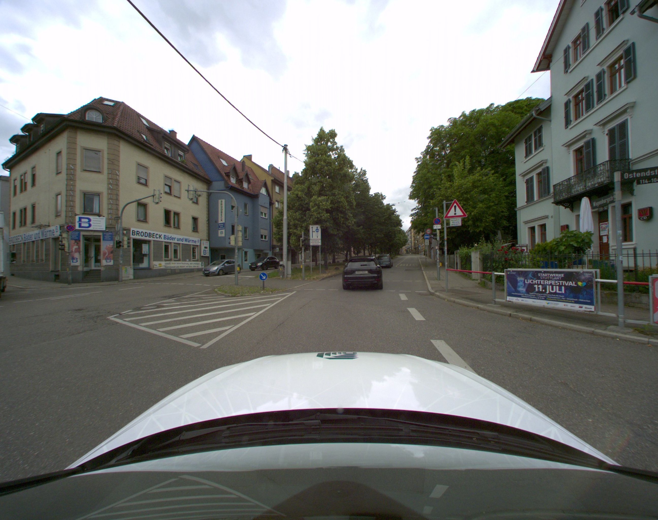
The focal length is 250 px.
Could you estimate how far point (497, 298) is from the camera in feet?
27.4

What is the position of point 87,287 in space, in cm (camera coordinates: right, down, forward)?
(-1510, 176, 1510)

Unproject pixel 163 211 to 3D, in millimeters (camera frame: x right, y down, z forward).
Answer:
(-16342, -4479, 23715)

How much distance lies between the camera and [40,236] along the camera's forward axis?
66.6 ft

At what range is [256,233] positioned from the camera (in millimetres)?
34870

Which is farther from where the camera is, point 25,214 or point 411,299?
point 25,214

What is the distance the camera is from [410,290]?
11.4m

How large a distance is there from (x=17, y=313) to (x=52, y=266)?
55.7ft

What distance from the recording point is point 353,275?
444 inches

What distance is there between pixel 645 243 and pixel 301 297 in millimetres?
14008

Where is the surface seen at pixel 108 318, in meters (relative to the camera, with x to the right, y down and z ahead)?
(-6.15, 1.62, 6.73)

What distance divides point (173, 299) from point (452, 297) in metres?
10.8

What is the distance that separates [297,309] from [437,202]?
74.1ft

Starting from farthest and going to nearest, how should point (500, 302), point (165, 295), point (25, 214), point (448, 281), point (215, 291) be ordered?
1. point (25, 214)
2. point (448, 281)
3. point (215, 291)
4. point (165, 295)
5. point (500, 302)

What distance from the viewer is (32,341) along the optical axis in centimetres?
477

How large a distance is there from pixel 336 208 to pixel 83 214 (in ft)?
61.7

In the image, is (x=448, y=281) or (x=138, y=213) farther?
(x=138, y=213)

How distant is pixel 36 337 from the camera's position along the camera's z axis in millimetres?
5085

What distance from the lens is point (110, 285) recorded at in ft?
54.3

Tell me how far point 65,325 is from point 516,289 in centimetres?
1160

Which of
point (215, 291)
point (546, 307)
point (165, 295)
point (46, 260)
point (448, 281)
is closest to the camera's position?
point (546, 307)

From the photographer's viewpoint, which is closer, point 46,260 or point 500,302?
point 500,302

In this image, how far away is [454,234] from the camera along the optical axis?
23.8 m
